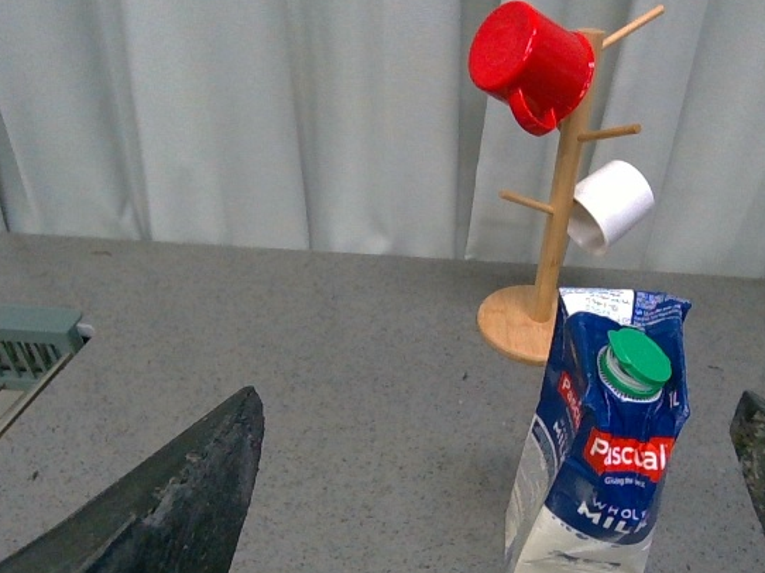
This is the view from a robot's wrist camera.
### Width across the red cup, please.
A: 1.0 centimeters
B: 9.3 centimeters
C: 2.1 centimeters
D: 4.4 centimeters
B: 9.3 centimeters

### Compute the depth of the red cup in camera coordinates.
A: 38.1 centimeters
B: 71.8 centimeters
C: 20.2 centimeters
A: 38.1 centimeters

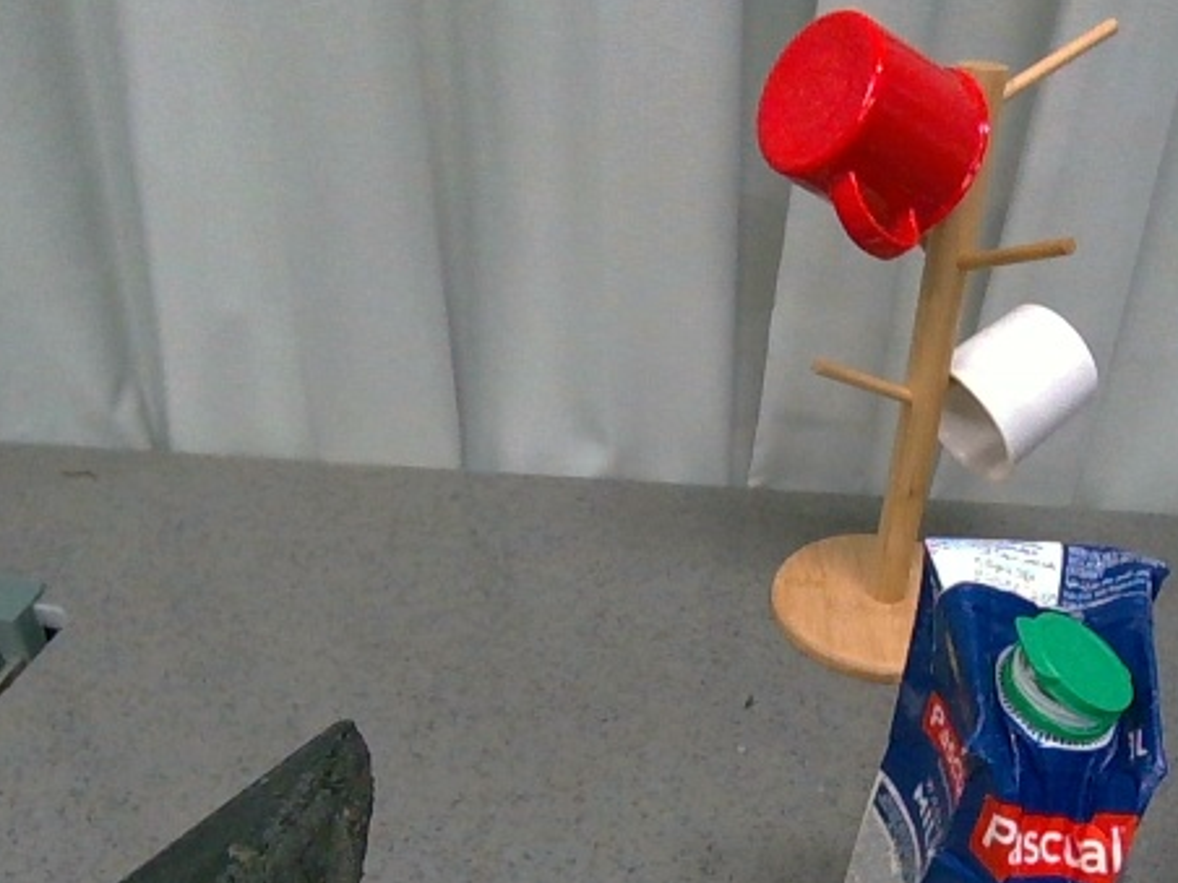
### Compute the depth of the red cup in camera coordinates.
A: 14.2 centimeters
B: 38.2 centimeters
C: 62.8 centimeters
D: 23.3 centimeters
B: 38.2 centimeters

